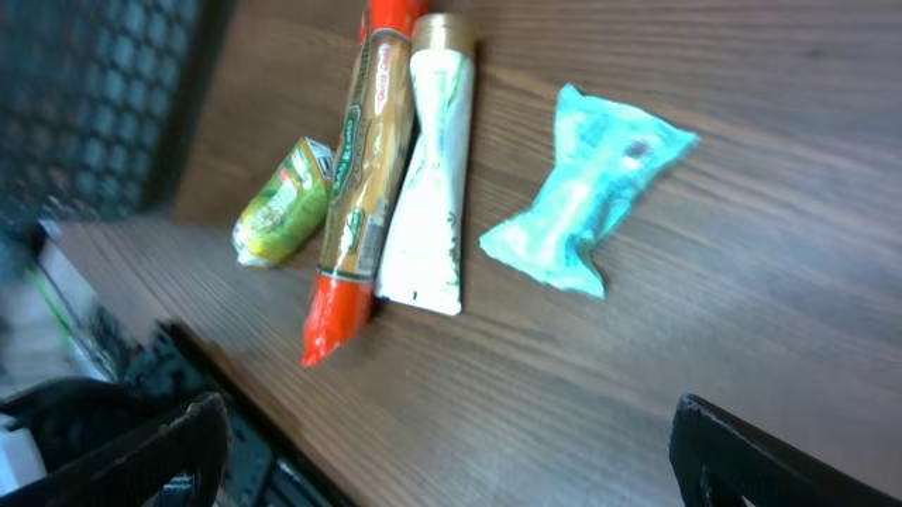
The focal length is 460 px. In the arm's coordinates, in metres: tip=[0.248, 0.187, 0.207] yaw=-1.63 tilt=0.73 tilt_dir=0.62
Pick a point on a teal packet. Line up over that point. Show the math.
Teal packet: pixel (618, 145)
Going straight down, the gripper lands at: (621, 346)
Gap right in the picture: about 0.007 m
Gap up in the picture: about 0.119 m
Picture right, in the arm's axes = (cos(yaw), sin(yaw)) = (cos(-1.63), sin(-1.63)) = (-0.059, -0.998)
Picture up, in the arm's axes = (-sin(yaw), cos(yaw)) = (0.998, -0.059)
Move = gap right * picture right + gap up * picture up = 0.007 * (-0.059, -0.998) + 0.119 * (0.998, -0.059) = (0.118, -0.014) m
Goal = tip + move = (0.248, 0.187) + (0.118, -0.014) = (0.366, 0.173) m
Distance to move = sqrt(0.118^2 + (-0.014)^2) = 0.119 m
Lined up already (within 0.02 m)? 0.119 >= 0.02, so no
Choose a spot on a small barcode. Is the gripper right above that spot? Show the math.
Small barcode: pixel (371, 247)
Going straight down, the gripper lands at: (621, 346)
Gap right in the picture: about -0.165 m
Gap up in the picture: about 0.066 m
Picture right, in the arm's axes = (cos(yaw), sin(yaw)) = (cos(-1.63), sin(-1.63)) = (-0.059, -0.998)
Picture up, in the arm's axes = (-sin(yaw), cos(yaw)) = (0.998, -0.059)
Move = gap right * picture right + gap up * picture up = -0.165 * (-0.059, -0.998) + 0.066 * (0.998, -0.059) = (0.076, 0.161) m
Goal = tip + move = (0.248, 0.187) + (0.076, 0.161) = (0.324, 0.348) m
Distance to move = sqrt(0.076^2 + 0.161^2) = 0.178 m
Lined up (within 0.02 m)? 0.178 >= 0.02, so no
